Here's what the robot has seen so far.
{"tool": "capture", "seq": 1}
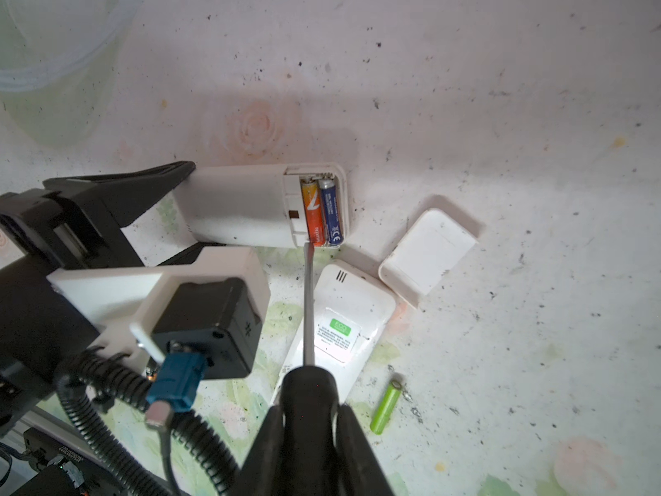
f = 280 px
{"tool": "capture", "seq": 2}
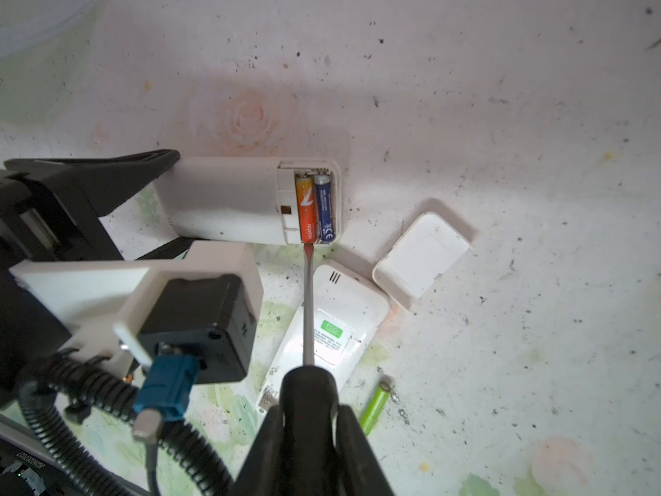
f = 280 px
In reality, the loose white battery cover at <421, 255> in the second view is 3.4cm wide.
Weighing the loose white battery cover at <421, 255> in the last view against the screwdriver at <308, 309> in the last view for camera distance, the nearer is the screwdriver.
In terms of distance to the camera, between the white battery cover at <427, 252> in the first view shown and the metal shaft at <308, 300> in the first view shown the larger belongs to the white battery cover.
